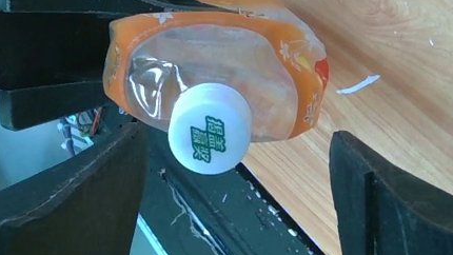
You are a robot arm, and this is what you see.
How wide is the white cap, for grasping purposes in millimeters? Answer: 29 mm
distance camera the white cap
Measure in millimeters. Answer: 156 mm
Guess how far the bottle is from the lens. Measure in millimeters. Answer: 191 mm
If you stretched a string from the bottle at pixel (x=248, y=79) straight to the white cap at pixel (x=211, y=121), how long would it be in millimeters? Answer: 40 mm
